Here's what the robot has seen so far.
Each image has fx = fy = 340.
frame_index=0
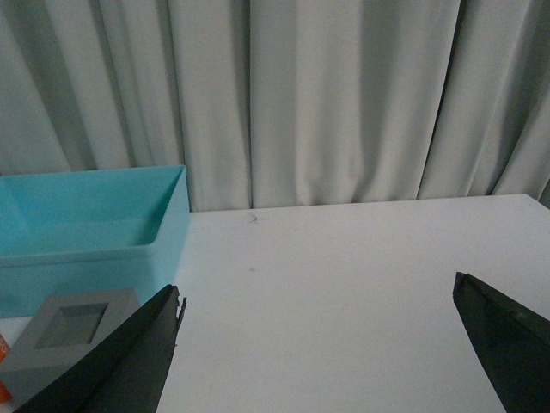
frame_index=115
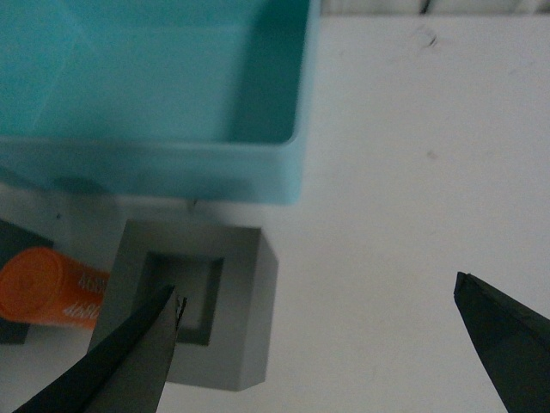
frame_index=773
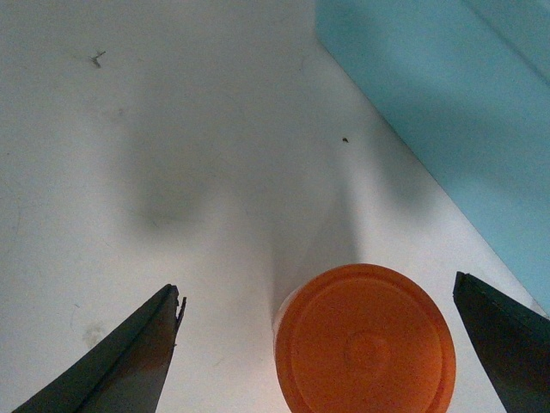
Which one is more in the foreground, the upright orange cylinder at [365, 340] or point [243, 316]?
The upright orange cylinder at [365, 340].
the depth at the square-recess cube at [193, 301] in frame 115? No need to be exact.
213 millimeters.
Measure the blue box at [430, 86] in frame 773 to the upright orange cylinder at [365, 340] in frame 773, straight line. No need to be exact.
106 millimeters.
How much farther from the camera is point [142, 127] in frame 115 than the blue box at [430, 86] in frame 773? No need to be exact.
222 millimeters.
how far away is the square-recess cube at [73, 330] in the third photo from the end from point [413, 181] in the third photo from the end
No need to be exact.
584 millimeters.
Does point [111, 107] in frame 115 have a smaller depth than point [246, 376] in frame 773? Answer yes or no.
No.
